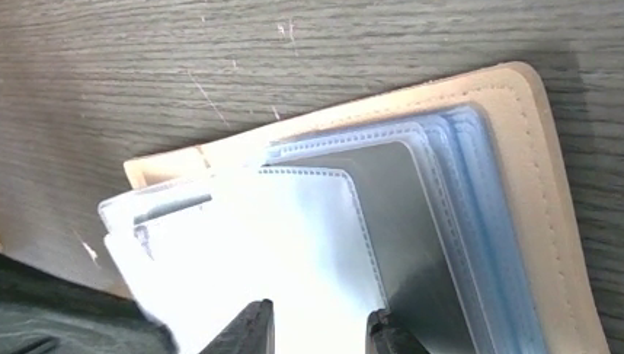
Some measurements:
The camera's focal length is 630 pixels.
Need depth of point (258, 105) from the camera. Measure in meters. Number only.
0.165
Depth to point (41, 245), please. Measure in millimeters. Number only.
335
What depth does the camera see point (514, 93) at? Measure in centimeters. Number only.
11.0
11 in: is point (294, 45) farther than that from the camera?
No
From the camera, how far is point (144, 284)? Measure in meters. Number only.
0.192
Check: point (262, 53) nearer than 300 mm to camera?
Yes
